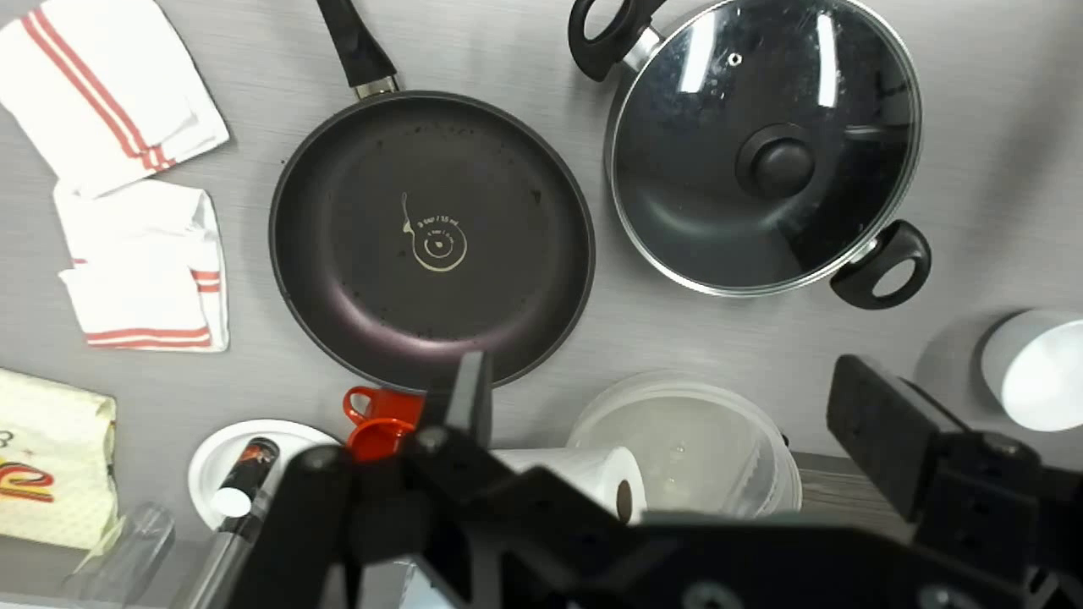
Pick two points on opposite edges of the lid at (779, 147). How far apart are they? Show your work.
Actual size ≈ 23.9 cm
Edges: (613, 147), (919, 147)
Size in the image = 919 - 613 = 306 px
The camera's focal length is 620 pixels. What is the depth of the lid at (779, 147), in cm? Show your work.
Depth = focal length · actual size / size in the image = 620 · 23.9 / 306 = 48.4 cm
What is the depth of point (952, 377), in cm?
70.7
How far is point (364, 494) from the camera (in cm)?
10.8
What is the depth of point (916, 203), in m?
0.622
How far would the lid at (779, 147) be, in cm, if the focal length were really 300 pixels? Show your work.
Depth = focal length · actual size / size in the image = 300 · 23.9 / 306 = 23.4 cm
